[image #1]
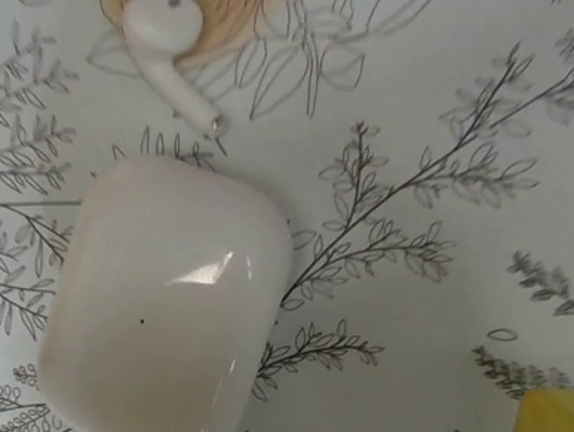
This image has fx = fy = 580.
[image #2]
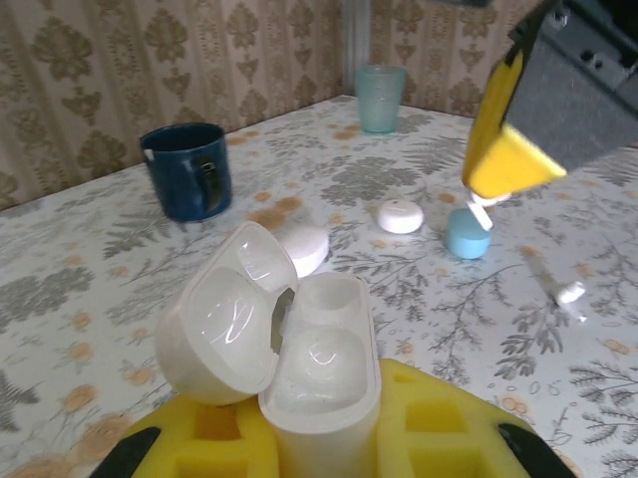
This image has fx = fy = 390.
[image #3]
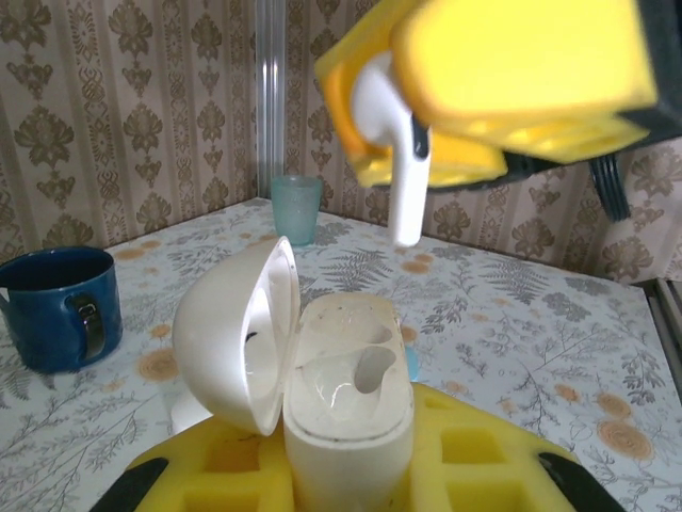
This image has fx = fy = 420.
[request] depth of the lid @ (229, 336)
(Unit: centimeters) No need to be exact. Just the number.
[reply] 6
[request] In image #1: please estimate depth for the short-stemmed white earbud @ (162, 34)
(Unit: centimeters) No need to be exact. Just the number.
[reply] 12
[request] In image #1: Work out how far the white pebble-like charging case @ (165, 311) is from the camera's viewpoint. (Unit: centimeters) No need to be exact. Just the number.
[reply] 11
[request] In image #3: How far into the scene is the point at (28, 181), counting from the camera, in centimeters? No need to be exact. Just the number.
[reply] 50
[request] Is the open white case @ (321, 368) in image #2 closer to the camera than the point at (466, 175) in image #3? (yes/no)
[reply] yes
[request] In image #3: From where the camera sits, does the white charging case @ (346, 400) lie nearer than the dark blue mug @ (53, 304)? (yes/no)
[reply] yes
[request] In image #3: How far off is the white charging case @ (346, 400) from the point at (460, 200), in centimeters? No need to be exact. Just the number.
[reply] 72
